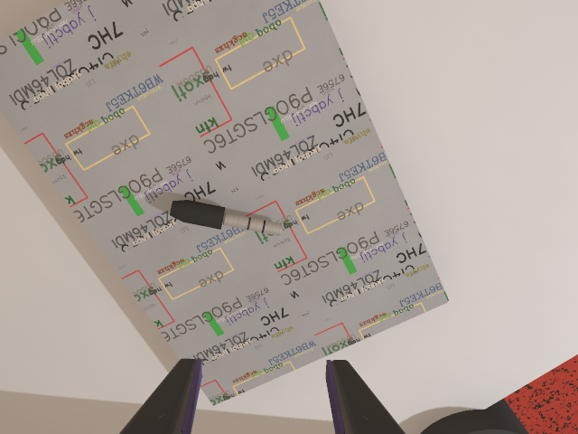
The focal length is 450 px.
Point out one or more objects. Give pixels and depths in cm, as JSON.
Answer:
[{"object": "plug", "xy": [218, 217], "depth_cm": 21.8}, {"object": "book", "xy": [230, 144], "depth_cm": 21.7}]

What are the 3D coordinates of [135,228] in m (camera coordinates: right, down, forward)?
(-0.079, 0.006, 0.228)

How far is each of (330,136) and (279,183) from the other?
34mm

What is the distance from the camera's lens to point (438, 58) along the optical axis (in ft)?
0.748

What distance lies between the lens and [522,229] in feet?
0.870

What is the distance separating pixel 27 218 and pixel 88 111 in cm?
7.8

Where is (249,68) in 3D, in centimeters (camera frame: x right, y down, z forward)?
(-1.8, -6.8, 20.5)

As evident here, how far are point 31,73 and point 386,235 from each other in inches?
7.41

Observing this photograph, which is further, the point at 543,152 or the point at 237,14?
the point at 543,152

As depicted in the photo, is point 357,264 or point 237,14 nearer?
point 237,14

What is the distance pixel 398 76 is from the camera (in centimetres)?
23.0

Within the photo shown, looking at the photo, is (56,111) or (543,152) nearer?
(56,111)

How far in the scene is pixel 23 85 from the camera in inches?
7.86

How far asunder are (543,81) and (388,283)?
0.424ft

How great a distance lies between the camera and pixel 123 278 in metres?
0.237

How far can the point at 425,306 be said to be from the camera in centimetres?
25.7

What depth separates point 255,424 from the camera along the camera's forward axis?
0.301 meters

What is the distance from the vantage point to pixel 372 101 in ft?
0.764
